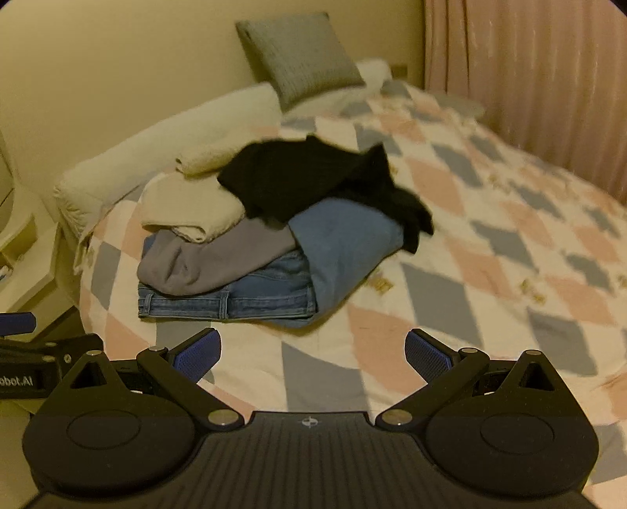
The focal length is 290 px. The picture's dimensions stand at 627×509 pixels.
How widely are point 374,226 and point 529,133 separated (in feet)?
4.626

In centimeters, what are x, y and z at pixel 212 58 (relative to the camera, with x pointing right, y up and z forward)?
(-36.2, 75.2, 81.2)

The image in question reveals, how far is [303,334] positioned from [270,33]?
1.018 metres

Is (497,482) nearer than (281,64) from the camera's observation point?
Yes

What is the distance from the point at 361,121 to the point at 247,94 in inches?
15.78

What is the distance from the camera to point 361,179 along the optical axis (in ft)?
1.791

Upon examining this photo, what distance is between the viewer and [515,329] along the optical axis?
44.4cm

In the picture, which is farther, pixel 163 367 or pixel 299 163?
pixel 299 163

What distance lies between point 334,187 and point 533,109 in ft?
4.649

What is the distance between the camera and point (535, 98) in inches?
39.59

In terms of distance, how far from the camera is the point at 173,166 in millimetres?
742

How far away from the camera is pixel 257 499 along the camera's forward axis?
36 millimetres

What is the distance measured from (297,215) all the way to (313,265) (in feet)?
0.388

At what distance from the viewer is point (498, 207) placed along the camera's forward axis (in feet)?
2.117

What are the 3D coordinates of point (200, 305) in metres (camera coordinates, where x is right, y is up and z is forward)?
(-0.194, -0.064, 0.479)

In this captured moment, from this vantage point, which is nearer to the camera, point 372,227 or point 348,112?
point 372,227

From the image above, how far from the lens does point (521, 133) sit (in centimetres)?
119.5

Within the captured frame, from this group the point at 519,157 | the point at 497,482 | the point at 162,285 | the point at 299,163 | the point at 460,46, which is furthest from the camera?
the point at 460,46

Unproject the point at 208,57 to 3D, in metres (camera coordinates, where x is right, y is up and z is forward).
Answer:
(-0.374, 0.751, 0.798)

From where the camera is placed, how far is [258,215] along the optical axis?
561mm

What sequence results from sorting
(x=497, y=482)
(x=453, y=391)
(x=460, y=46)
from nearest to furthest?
(x=497, y=482) → (x=453, y=391) → (x=460, y=46)

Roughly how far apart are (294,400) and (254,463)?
15.58 inches

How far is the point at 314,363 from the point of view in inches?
17.60
